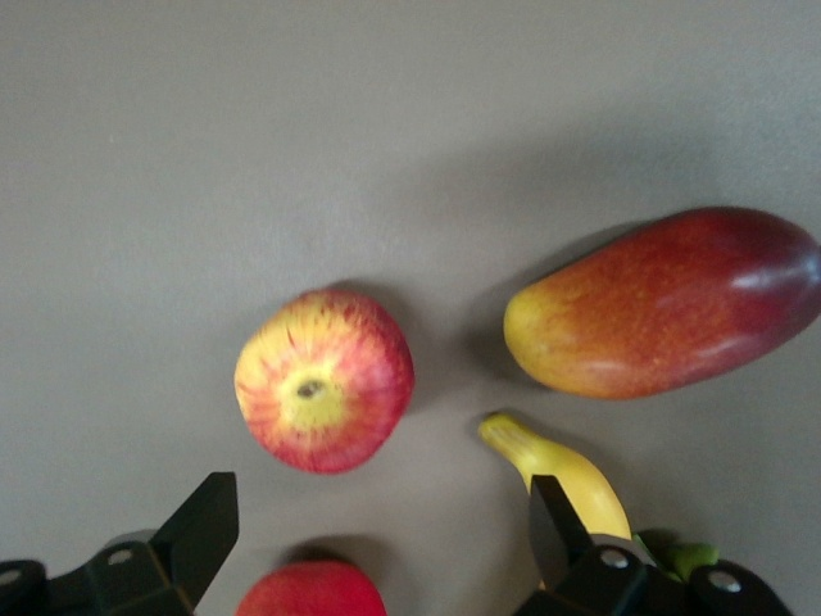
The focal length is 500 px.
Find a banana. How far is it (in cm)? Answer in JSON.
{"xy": [534, 454], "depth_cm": 23.0}
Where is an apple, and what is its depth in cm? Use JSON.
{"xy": [323, 377], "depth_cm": 18.8}
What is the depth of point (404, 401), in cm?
19.8
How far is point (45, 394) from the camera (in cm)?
26.6
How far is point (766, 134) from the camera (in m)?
0.213
